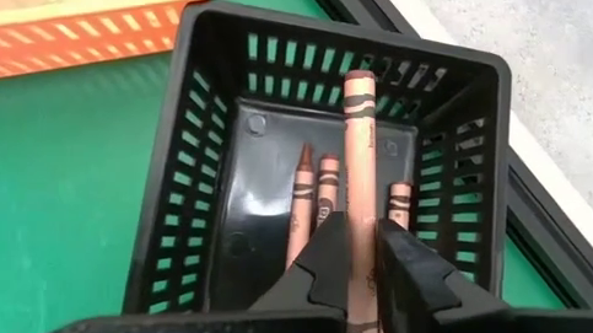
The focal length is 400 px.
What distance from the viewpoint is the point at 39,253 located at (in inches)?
6.80

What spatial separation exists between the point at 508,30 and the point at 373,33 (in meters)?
1.108

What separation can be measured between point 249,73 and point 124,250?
9.2 centimetres

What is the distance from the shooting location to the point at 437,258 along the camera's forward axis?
76mm

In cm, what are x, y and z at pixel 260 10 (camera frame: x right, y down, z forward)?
(-1.2, -5.3, 13.6)

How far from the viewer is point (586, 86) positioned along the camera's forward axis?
102.7 centimetres

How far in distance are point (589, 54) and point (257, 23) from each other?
1.257 metres

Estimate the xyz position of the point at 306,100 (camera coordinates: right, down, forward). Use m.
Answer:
(0.005, -0.029, 0.176)

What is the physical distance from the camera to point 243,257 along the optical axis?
0.172m

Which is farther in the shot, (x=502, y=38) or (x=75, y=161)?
(x=502, y=38)

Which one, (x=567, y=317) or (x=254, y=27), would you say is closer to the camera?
(x=567, y=317)

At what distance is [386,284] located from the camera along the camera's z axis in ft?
0.297

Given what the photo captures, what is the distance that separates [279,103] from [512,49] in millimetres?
1075

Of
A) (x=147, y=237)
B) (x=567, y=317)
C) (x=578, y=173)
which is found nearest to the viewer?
(x=567, y=317)

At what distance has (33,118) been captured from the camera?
18.2 centimetres

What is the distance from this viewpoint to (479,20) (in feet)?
3.414

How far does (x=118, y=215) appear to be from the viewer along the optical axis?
0.583 ft
